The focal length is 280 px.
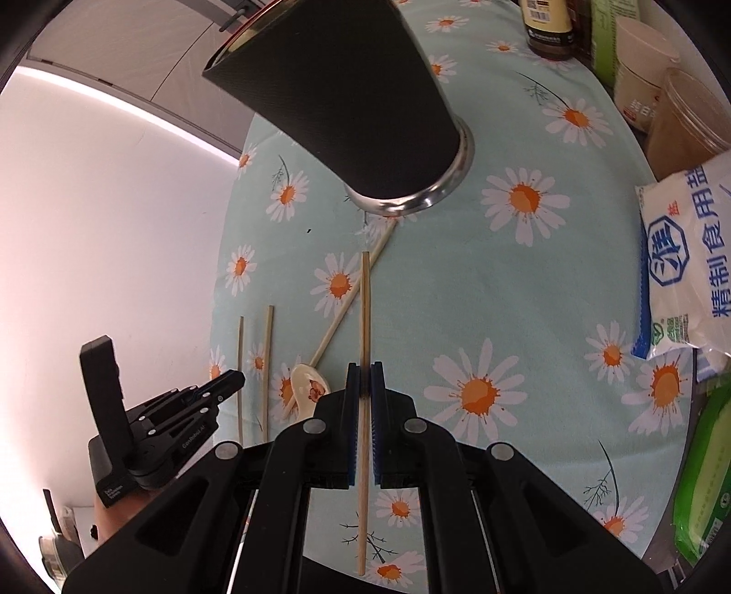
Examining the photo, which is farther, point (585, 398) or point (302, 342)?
point (302, 342)

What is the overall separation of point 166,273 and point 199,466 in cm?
146.0

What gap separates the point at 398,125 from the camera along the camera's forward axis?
0.13m

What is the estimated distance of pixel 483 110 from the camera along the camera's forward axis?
0.18 metres

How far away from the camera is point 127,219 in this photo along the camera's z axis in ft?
3.12

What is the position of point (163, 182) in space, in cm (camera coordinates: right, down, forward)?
(-105.2, -64.0, 110.5)

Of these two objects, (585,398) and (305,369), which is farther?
(305,369)

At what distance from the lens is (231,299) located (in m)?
0.30

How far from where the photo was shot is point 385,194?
0.20 meters

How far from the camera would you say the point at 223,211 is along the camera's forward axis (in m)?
1.47

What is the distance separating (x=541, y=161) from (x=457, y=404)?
0.18 meters

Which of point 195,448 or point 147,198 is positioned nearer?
point 195,448

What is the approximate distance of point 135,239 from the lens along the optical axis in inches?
39.10

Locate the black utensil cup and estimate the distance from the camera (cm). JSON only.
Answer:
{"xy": [357, 105], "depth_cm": 11.4}

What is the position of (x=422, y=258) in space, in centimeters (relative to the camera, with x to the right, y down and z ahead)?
(4.2, -3.2, 19.2)

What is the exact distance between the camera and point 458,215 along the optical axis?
18.3cm

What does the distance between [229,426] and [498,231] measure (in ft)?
1.08

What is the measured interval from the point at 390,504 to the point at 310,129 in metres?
0.25
